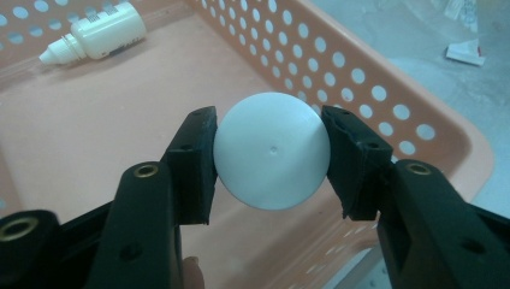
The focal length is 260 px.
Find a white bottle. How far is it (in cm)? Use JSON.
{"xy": [107, 31], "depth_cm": 21.4}
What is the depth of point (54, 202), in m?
0.169
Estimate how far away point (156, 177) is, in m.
0.071
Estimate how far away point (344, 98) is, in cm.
16.1
